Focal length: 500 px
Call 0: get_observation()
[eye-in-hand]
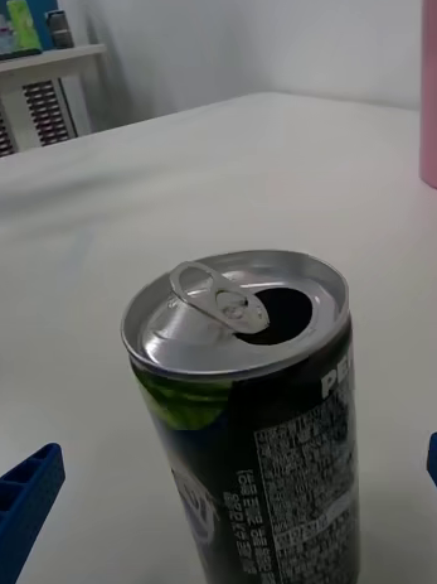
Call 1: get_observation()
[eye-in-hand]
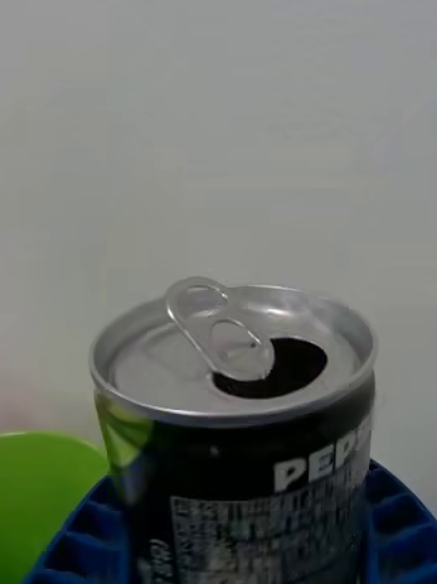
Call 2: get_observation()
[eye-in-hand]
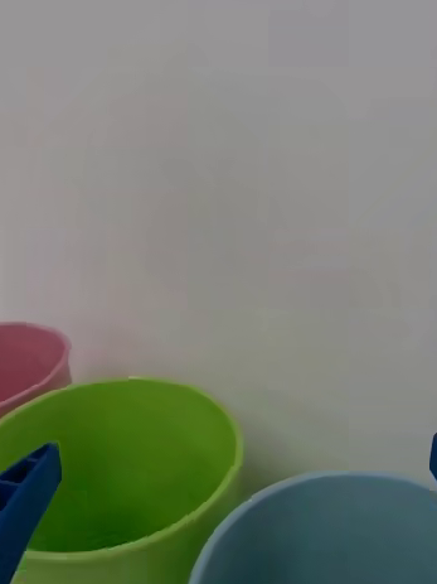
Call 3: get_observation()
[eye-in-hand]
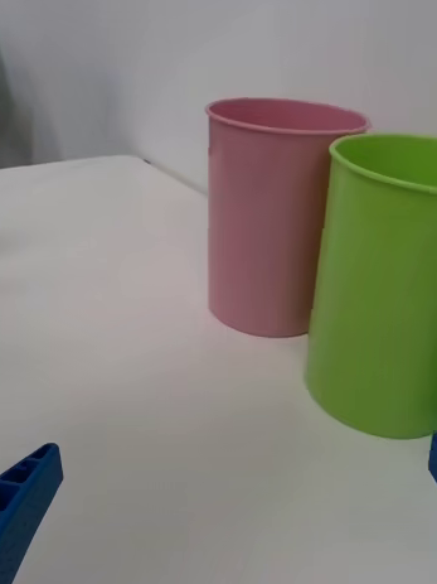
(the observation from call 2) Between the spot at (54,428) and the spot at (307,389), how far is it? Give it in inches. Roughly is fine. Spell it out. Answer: Eight inches
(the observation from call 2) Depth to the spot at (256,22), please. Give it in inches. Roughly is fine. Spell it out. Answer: Thirteen inches
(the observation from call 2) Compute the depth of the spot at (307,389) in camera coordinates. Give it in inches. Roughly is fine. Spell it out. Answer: Sixteen inches
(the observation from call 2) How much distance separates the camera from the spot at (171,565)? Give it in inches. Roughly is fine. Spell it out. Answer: Ten inches
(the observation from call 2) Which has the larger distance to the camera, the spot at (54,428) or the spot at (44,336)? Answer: The spot at (44,336)
